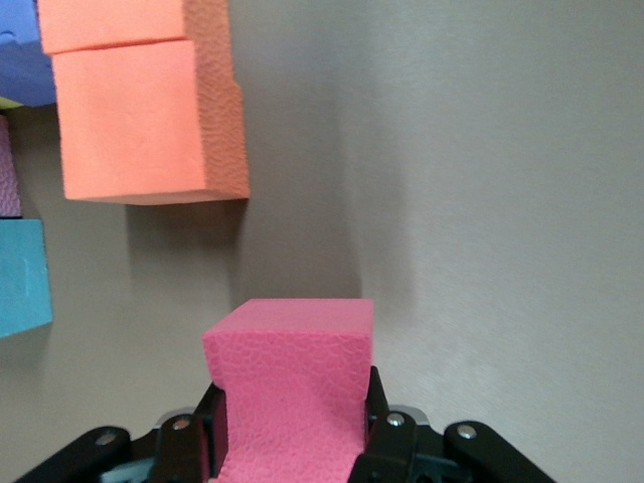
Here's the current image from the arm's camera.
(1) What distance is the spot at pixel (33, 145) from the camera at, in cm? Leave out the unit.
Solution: 22.7
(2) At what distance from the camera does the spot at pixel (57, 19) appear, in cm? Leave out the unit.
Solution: 15.8
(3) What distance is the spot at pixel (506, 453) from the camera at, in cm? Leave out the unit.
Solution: 9.7
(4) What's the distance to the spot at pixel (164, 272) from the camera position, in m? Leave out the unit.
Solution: 0.220
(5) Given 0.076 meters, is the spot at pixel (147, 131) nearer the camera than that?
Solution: No.
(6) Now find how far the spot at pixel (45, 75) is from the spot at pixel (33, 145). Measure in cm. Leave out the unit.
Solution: 5.5
